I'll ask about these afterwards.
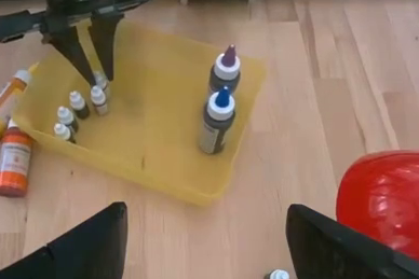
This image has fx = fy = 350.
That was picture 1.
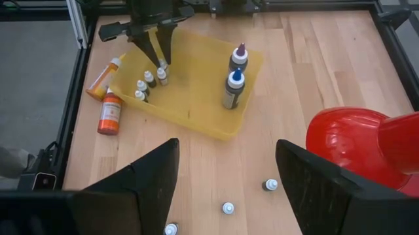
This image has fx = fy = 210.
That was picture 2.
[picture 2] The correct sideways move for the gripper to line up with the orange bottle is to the left.
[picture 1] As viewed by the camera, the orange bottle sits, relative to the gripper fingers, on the left.
